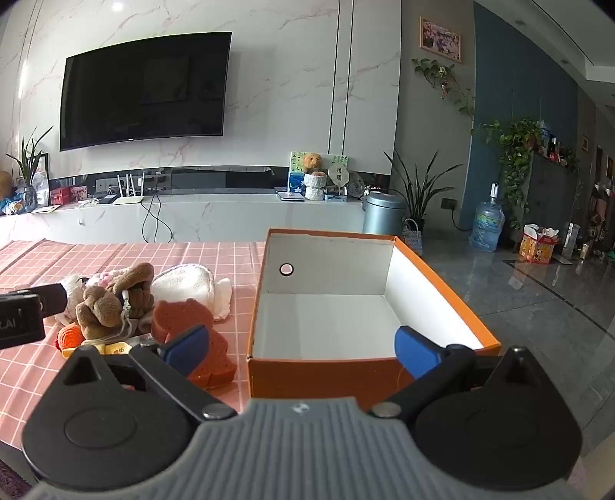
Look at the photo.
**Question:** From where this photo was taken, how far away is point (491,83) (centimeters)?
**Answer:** Roughly 176.5 cm from the viewpoint.

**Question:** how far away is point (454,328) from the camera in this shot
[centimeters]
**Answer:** 28.6 cm.

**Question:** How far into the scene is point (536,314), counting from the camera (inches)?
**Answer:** 46.0 in from the camera.

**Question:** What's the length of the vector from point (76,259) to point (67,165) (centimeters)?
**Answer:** Best guess: 165.5 cm.

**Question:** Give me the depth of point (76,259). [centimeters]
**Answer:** I'd say 54.3 cm.

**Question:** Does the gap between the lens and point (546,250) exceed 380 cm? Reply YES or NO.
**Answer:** NO

